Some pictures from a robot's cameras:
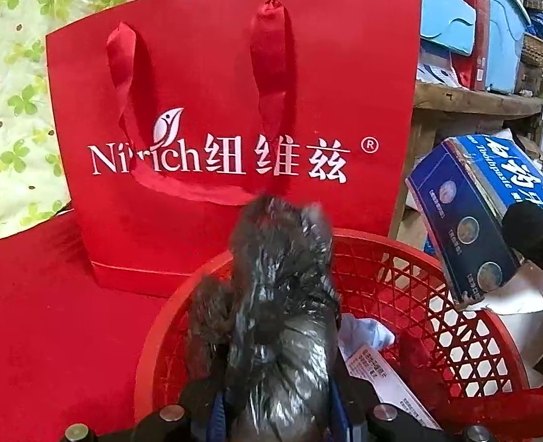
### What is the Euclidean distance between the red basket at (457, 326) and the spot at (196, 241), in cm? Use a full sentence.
A straight line from the red basket at (457, 326) to the spot at (196, 241) would be 24.8 cm long.

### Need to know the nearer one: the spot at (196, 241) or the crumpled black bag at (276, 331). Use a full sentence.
Between the crumpled black bag at (276, 331) and the spot at (196, 241), the nearer to the camera turns out to be the crumpled black bag at (276, 331).

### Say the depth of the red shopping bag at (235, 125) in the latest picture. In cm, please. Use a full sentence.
The camera is separated from the red shopping bag at (235, 125) in the latest picture by 25.1 cm.

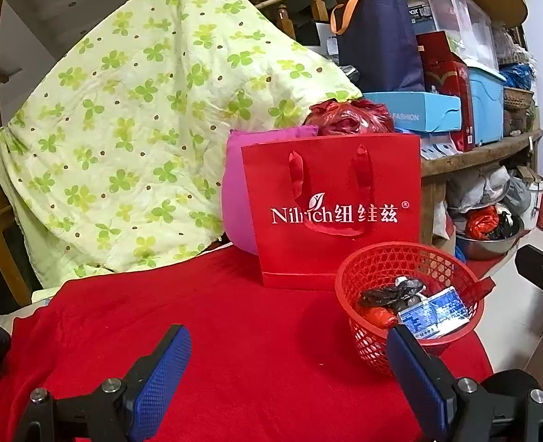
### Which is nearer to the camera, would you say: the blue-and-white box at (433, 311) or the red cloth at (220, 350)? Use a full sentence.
Of the red cloth at (220, 350) and the blue-and-white box at (433, 311), the one nearer the lens is the blue-and-white box.

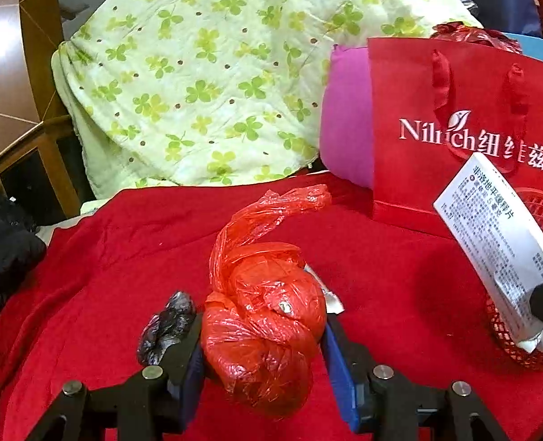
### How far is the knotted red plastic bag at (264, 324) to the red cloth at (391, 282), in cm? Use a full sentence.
The knotted red plastic bag at (264, 324) and the red cloth at (391, 282) sit about 32.5 cm from each other.

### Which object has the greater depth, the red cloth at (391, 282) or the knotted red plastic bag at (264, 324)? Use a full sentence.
When the red cloth at (391, 282) and the knotted red plastic bag at (264, 324) are compared by camera distance, the farther is the red cloth.

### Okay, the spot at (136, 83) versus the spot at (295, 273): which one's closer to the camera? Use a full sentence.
The nearer to the camera, of the spot at (136, 83) and the spot at (295, 273), is the spot at (295, 273).

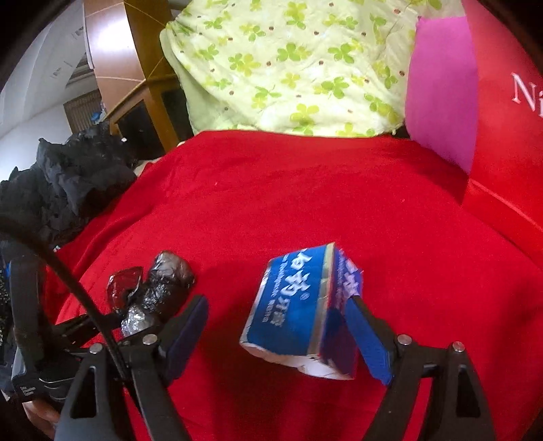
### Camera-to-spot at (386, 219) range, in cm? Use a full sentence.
Along the camera's viewing axis, the spot at (386, 219) is 21.0 cm out.

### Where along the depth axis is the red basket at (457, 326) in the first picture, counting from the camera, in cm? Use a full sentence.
The red basket at (457, 326) in the first picture appears at a camera distance of 20.0 cm.

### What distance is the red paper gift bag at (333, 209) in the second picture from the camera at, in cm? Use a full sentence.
Measured from the camera, the red paper gift bag at (333, 209) in the second picture is 53.4 cm away.

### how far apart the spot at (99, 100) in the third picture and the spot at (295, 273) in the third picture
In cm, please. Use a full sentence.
The spot at (99, 100) in the third picture and the spot at (295, 273) in the third picture sit about 106.2 cm from each other.

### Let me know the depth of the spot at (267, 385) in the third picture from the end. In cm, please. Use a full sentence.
The spot at (267, 385) in the third picture from the end is at a depth of 38.9 cm.

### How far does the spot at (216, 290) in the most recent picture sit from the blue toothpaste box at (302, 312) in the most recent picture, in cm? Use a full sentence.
The 3D distance between the blue toothpaste box at (302, 312) in the most recent picture and the spot at (216, 290) in the most recent picture comes to 12.3 cm.

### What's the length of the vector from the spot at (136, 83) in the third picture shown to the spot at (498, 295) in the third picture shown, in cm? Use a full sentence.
The Euclidean distance from the spot at (136, 83) in the third picture shown to the spot at (498, 295) in the third picture shown measures 111.1 cm.

